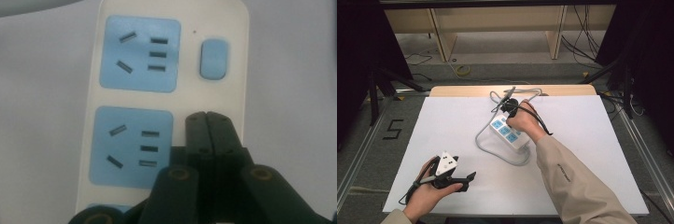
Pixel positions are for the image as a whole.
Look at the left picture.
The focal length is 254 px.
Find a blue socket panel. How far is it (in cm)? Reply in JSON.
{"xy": [130, 148], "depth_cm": 10.9}
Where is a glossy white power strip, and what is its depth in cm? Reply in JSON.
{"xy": [170, 12], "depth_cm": 11.5}
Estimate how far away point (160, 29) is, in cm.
11.4
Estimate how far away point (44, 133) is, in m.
0.138
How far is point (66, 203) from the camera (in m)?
0.135
